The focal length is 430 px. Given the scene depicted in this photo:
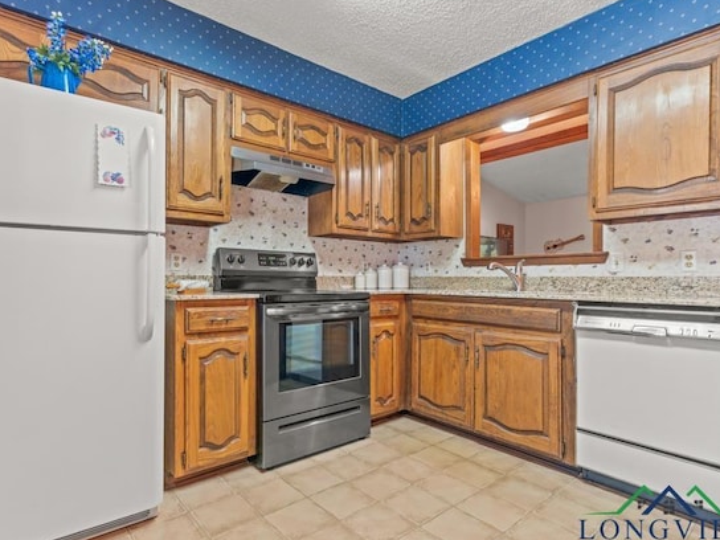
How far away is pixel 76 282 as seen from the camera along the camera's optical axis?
1529 mm

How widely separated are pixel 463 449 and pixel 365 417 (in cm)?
61

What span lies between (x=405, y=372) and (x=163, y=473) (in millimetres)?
1720

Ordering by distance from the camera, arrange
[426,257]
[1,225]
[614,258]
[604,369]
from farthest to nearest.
[426,257] > [614,258] > [604,369] > [1,225]

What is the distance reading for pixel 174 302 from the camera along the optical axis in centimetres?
199

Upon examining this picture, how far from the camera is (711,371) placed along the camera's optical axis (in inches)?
71.6

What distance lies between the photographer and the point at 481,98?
3.00m

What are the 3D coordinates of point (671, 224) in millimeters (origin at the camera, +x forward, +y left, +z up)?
(2392, -1669, 245)

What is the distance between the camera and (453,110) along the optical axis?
3177 millimetres

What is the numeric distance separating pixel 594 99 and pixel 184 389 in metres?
2.68

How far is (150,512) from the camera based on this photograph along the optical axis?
1.74m

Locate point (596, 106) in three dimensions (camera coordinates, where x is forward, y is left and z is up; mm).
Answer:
(2457, -1308, 910)

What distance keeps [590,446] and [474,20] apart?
2.37m

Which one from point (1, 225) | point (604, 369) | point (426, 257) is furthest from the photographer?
point (426, 257)

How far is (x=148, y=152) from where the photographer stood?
5.49 feet

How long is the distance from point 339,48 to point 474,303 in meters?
1.84

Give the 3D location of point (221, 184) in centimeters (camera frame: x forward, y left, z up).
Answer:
(243, 81, 50)

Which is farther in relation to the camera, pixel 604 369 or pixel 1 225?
pixel 604 369

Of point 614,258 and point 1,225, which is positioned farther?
point 614,258

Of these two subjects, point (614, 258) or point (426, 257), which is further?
point (426, 257)

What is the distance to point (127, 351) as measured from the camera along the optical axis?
5.41ft

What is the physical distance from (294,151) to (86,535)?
2.26 meters

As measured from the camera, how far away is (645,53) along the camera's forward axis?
2287 millimetres
